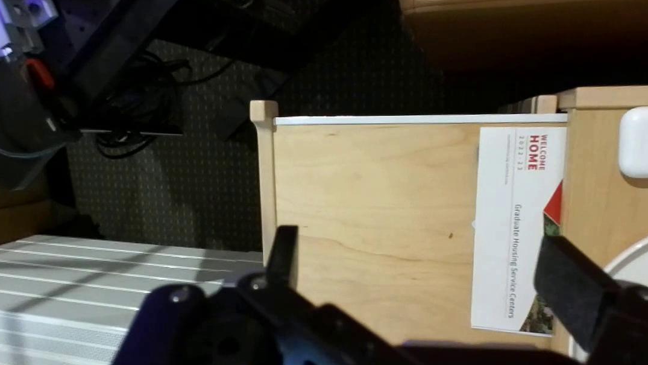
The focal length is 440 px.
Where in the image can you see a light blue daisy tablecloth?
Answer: I can't see the light blue daisy tablecloth here.
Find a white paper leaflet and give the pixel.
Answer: [495, 228]
